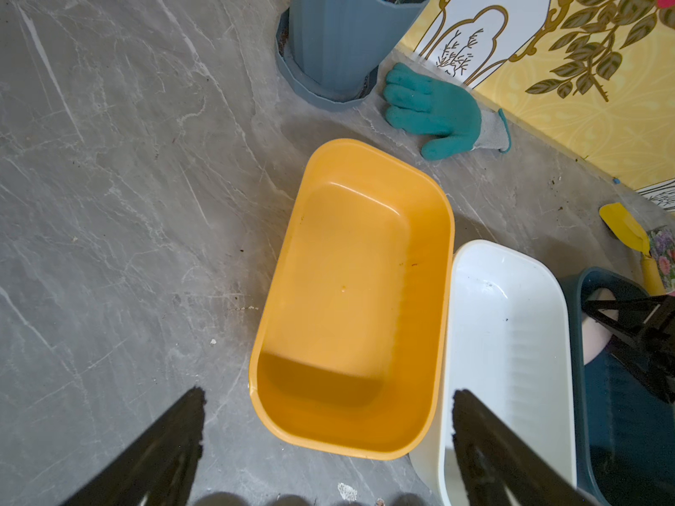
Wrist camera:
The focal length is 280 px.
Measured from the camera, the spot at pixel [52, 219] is 22.1 centimeters away.
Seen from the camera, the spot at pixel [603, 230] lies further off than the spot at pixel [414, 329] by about 21.4 centimeters.
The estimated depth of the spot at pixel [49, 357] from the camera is 20.6 centimeters.
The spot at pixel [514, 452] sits 6.9 centimeters from the camera.
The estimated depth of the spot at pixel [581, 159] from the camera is 54.5 centimeters.
